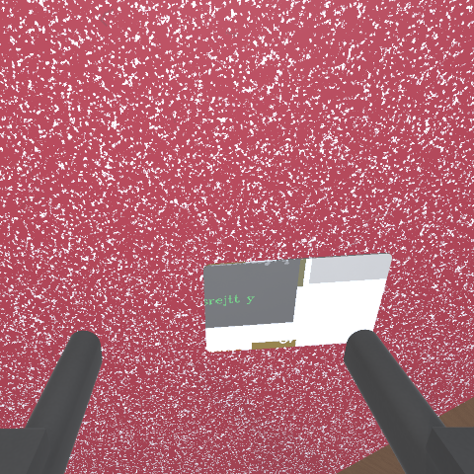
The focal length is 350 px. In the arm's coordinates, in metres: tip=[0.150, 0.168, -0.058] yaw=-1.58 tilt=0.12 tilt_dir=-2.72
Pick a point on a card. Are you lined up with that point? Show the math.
Card: pixel (292, 300)
Spot straight below the gripper: (212, 281)
Offset right in the picture ≈ 0.039 m
Offset up in the picture ≈ -0.013 m
Picture right, in the arm's axes = (cos(yaw), sin(yaw)) = (cos(-1.58), sin(-1.58)) = (-0.009, -1.000)
Picture up, in the arm's axes = (-sin(yaw), cos(yaw)) = (1.000, -0.009)
Move = offset right × picture right + offset up × picture up = 0.039 × (-0.009, -1.000) + (-0.013) × (1.000, -0.009) = (-0.013, -0.039) m
Goal = tip + move = (0.150, 0.168) + (-0.013, -0.039) = (0.137, 0.129) m
Distance to move = √((-0.013)² + (-0.039)²) = 0.041 m
Lined up (within 0.02 m)? 0.041 ≥ 0.02, so no
